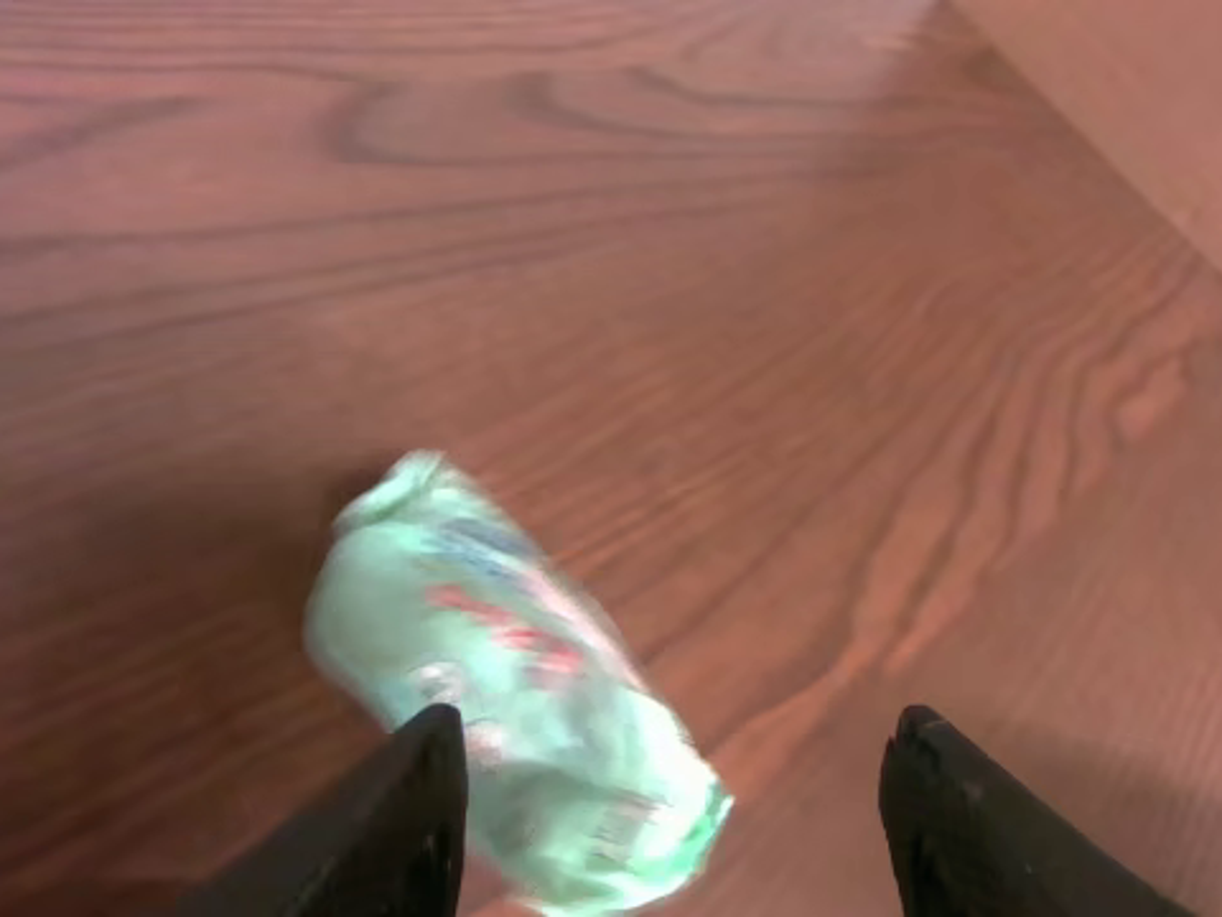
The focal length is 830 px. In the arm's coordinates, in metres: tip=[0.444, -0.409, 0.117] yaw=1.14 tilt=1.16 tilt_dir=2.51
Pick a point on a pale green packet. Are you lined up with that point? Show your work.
Pale green packet: pixel (451, 622)
Where the gripper would land, going straight down: (440, 913)
Gap right in the picture ≈ -0.016 m
Gap up in the picture ≈ 0.046 m
Picture right, in the arm's axes = (cos(yaw), sin(yaw)) = (cos(1.14), sin(1.14)) = (0.418, 0.909)
Picture up, in the arm's axes = (-sin(yaw), cos(yaw)) = (-0.909, 0.418)
Move = gap right × picture right + gap up × picture up = -0.016 × (0.418, 0.909) + 0.046 × (-0.909, 0.418) = (-0.049, 0.005) m
Goal = tip + move = (0.444, -0.409) + (-0.049, 0.005) = (0.395, -0.404) m
Distance to move = √((-0.049)² + 0.005²) = 0.049 m
Lined up (within 0.02 m)? 0.049 ≥ 0.02, so no
